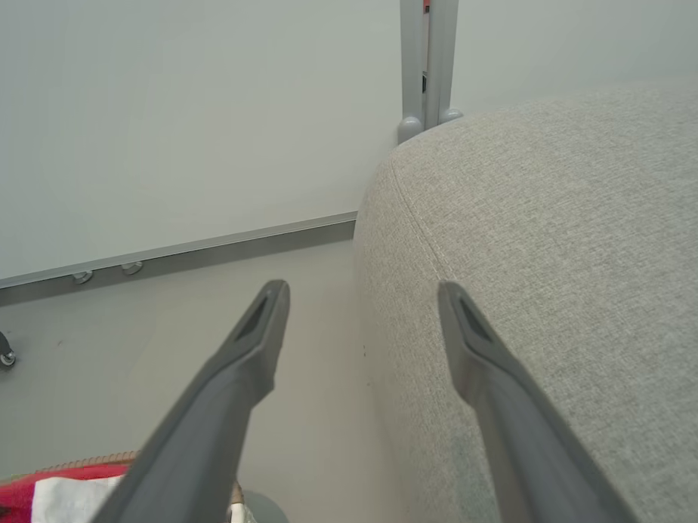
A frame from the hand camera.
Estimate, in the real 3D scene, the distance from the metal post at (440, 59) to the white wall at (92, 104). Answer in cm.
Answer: 50.5 centimeters.
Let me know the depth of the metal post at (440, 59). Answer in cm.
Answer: 56.3 centimeters.
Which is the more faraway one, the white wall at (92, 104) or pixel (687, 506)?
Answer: The white wall at (92, 104).
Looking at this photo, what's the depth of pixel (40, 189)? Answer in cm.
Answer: 59.0 centimeters.
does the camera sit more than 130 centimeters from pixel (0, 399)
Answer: Nope.
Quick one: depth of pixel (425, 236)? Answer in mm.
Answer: 246 millimeters.
